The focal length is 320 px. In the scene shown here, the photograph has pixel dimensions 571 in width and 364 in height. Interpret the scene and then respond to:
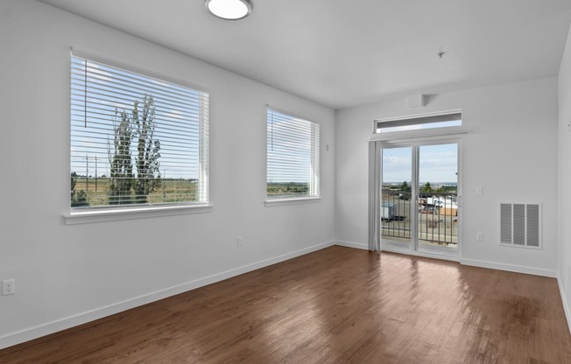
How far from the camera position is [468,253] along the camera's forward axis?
5.00m

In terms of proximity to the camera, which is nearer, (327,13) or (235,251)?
(327,13)

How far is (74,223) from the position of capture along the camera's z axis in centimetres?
283

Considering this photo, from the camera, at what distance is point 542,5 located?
262cm

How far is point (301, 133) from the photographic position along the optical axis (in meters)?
5.62

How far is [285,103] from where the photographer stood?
521cm

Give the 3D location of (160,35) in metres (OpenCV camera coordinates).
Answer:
(-1.26, -1.49, 3.24)

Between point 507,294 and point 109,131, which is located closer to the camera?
point 109,131

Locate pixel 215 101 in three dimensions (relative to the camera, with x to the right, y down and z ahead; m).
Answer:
(-0.89, -1.02, 4.07)

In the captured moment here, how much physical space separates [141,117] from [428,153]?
4.47m

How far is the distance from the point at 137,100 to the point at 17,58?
998 mm

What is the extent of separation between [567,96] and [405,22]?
1.72 m

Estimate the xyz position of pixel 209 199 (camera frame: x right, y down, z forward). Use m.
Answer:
(-0.95, 0.21, 4.00)

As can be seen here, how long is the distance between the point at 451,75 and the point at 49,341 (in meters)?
5.28

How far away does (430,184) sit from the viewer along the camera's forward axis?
17.8 ft

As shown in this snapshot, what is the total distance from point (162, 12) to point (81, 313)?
277cm

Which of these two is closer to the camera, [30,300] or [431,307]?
[30,300]

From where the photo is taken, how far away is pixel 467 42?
3.33 m

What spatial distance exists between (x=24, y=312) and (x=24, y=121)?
5.02ft

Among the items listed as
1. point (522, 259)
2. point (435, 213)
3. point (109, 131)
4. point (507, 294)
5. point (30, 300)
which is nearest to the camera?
point (30, 300)

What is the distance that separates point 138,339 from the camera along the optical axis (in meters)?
2.61

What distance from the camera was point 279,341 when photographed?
2572 mm

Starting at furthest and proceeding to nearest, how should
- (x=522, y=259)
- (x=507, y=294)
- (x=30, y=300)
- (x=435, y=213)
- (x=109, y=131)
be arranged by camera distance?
(x=435, y=213)
(x=522, y=259)
(x=507, y=294)
(x=109, y=131)
(x=30, y=300)
